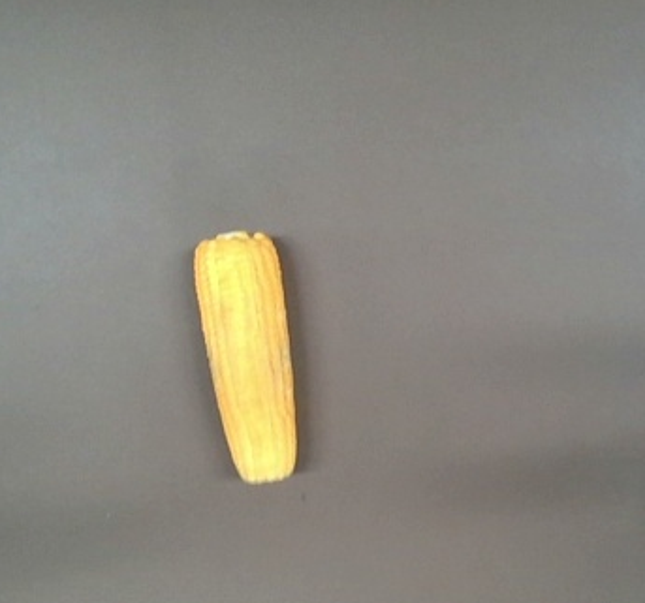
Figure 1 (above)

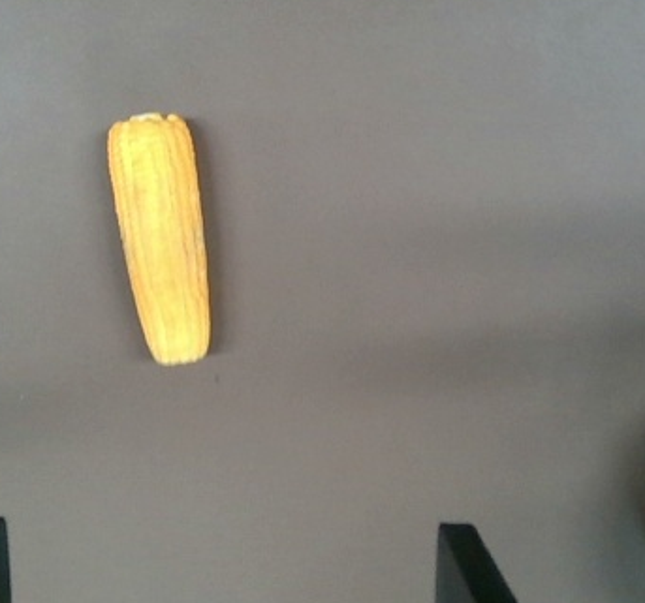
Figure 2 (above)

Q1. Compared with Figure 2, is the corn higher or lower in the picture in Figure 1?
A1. lower

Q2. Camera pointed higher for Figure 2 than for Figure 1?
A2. no

